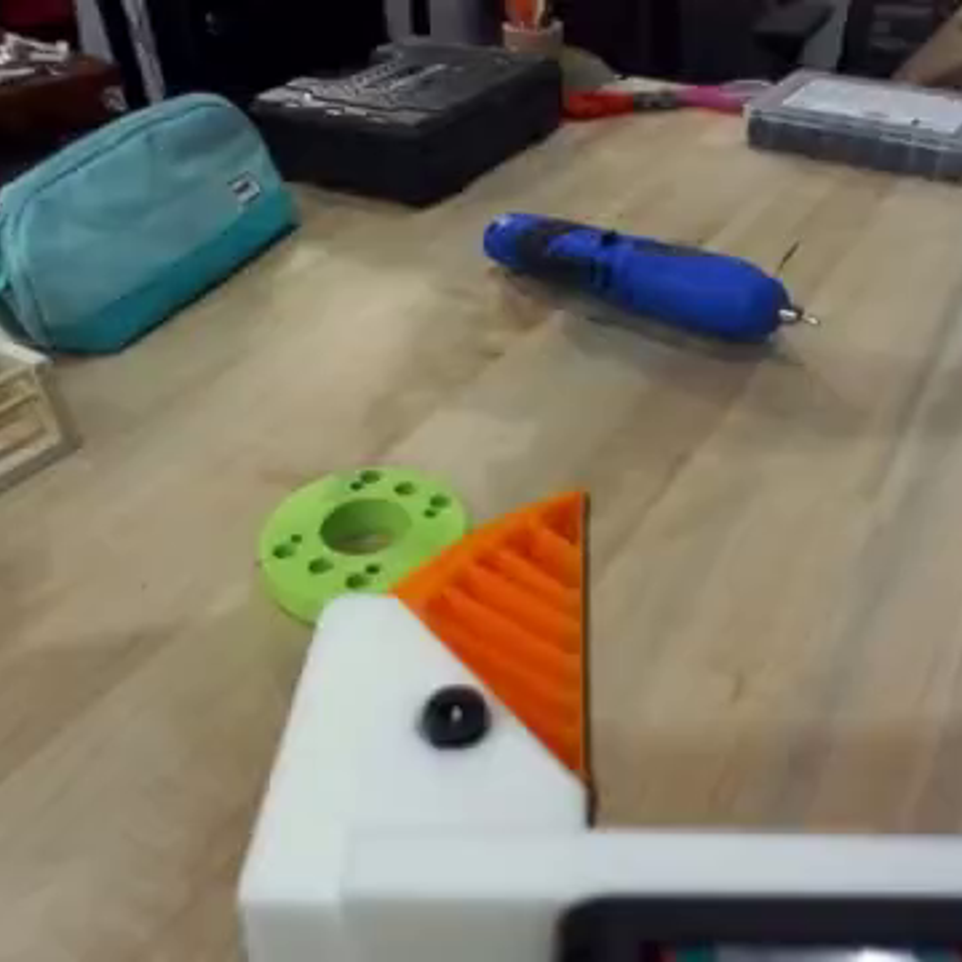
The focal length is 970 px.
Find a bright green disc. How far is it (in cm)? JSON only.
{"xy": [367, 522], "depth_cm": 43.4}
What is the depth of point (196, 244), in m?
0.620
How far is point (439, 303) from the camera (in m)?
0.618
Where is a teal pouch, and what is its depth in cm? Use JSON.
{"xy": [137, 217], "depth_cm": 58.3}
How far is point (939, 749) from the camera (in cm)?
34.9
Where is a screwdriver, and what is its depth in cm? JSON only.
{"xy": [706, 292], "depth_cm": 55.5}
